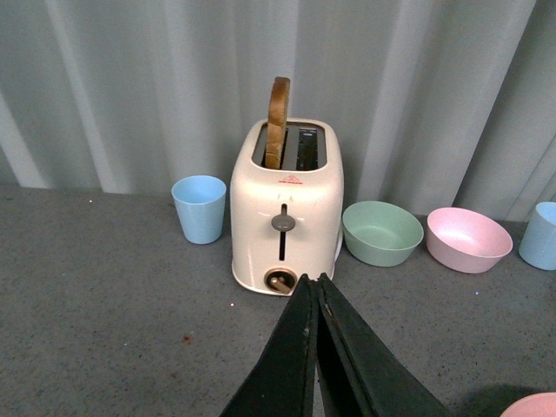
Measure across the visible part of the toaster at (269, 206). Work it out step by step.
Physical size ≈ 12.2 cm
Opposite edges: (230, 206), (341, 206)
Size in the image = 341 - 230 = 111 px
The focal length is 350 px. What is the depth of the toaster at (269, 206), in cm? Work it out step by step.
Depth = focal length × physical size / size in the image = 350 × 12.2 / 111 = 38.5 cm
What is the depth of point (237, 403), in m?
0.057
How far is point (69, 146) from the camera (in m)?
0.620
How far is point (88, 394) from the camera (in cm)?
33.4
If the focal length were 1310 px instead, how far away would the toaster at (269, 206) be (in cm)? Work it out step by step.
Depth = focal length × physical size / size in the image = 1310 × 12.2 / 111 = 144.0 cm
